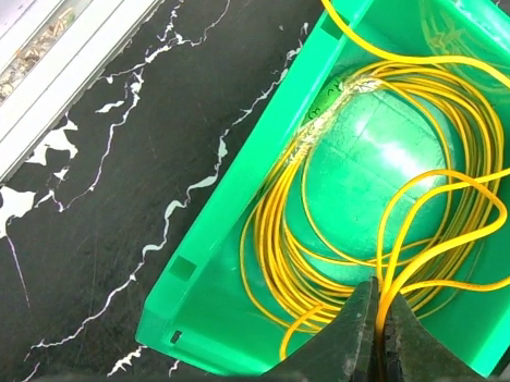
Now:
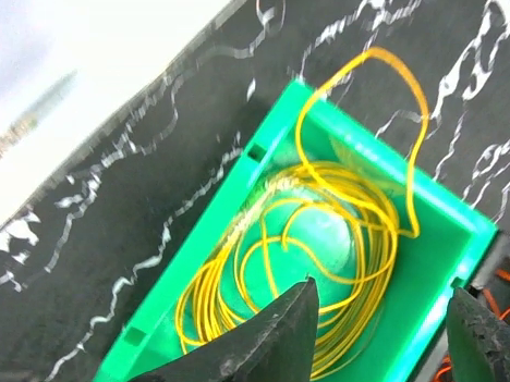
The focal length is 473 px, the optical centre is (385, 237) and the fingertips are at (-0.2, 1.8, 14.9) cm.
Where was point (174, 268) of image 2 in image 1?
[227, 186]
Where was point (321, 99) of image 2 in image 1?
out of view
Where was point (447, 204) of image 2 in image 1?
out of view
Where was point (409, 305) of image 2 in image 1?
out of view
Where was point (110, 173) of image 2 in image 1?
[154, 72]
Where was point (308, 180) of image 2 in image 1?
[391, 81]
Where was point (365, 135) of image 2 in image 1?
[484, 2]
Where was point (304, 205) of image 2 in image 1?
[386, 113]
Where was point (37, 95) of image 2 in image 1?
out of view
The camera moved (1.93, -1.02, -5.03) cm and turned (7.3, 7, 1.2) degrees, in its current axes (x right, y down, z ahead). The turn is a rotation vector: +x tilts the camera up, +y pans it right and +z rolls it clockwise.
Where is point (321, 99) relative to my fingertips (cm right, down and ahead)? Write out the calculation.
Match in image 1: out of view, so can't triangulate
Estimated depth ≈ 20.0 cm
Right of the camera = (x − centre x) × depth ÷ focal length = (321 − 385) × 20.0 ÷ 473 = -2.7 cm
Down from the camera = (y − centre y) × depth ÷ focal length = (99 − 237) × 20.0 ÷ 473 = -5.8 cm
Offset = (right, down, depth) − fingertips = (-2.7, -5.8, 20.0) − (-0.2, 1.8, 14.9) = (-2.5, -7.6, 5.1) cm
Would closing now pinch that exact spot? no
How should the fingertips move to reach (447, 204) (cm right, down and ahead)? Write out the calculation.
Match in image 1: out of view, so can't triangulate
Estimated depth ≈ 22.4 cm
Right of the camera = (x − centre x) × depth ÷ focal length = (447 − 385) × 22.4 ÷ 473 = 2.9 cm
Down from the camera = (y − centre y) × depth ÷ focal length = (204 − 237) × 22.4 ÷ 473 = -1.6 cm
Offset = (right, down, depth) − fingertips = (2.9, -1.6, 22.4) − (-0.2, 1.8, 14.9) = (3.1, -3.4, 7.5) cm
Would closing now pinch that exact spot? no
